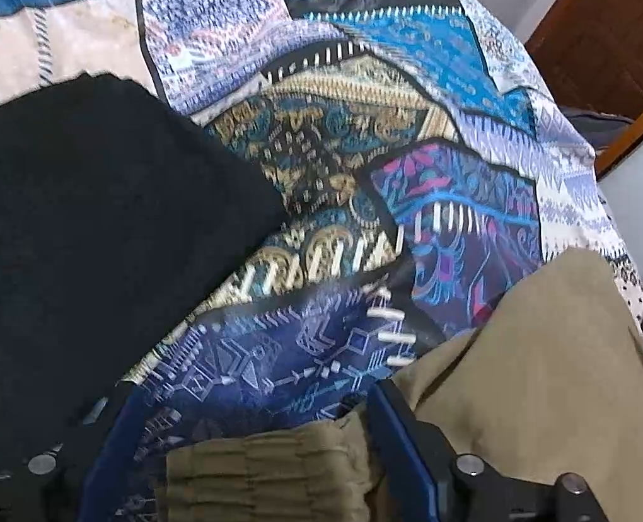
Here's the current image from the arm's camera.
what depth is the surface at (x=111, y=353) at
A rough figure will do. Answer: 17 centimeters
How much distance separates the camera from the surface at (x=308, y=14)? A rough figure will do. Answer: 38 centimeters
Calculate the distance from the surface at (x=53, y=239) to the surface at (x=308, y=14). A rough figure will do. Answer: 37 centimeters
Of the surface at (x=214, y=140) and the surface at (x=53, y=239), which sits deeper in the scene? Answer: The surface at (x=214, y=140)
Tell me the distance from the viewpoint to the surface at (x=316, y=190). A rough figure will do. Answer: 20 centimeters
